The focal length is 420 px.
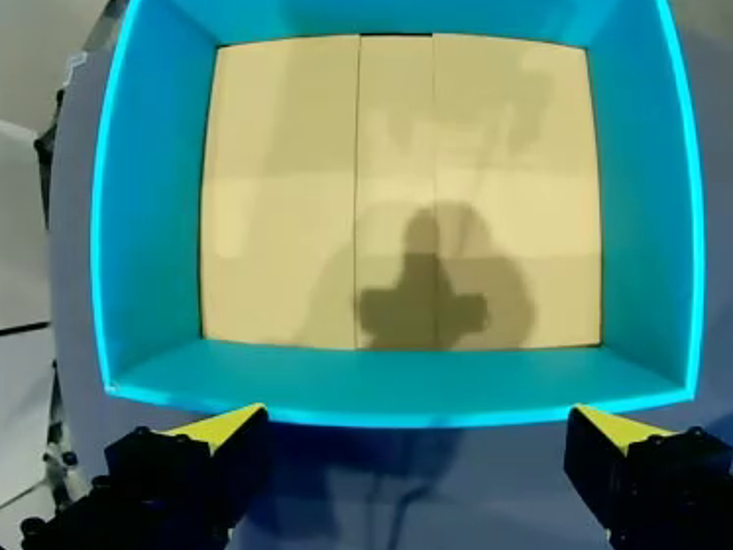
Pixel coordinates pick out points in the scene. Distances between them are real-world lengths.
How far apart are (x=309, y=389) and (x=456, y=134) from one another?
23.1 centimetres

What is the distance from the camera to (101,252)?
228 mm

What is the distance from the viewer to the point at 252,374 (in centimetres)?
27.2

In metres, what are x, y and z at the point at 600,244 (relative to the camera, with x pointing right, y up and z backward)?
(0.199, 0.025, -0.316)

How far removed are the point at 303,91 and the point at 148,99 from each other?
0.138 metres

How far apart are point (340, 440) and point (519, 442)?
16.2 centimetres

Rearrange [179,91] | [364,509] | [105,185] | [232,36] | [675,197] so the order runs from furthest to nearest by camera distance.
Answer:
1. [364,509]
2. [232,36]
3. [179,91]
4. [105,185]
5. [675,197]

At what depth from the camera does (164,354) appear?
0.297 meters

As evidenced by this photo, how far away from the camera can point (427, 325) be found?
0.337m

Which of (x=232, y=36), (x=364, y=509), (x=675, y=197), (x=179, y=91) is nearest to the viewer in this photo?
(x=675, y=197)

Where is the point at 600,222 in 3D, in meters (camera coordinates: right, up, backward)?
(0.200, 0.044, -0.315)

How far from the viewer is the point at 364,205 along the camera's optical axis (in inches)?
13.35

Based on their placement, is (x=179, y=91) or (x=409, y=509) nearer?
(x=179, y=91)

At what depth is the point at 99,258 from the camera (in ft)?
0.742

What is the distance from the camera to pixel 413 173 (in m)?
0.333

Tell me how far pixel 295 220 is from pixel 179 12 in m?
0.212

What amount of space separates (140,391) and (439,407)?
0.595 feet

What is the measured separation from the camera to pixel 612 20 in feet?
0.793

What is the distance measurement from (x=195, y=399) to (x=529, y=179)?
11.72 inches

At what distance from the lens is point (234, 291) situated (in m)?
0.357

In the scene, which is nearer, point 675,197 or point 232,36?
point 675,197

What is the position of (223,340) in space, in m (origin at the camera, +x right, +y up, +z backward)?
(-0.131, -0.060, -0.359)

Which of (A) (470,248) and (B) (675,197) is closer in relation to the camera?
(B) (675,197)
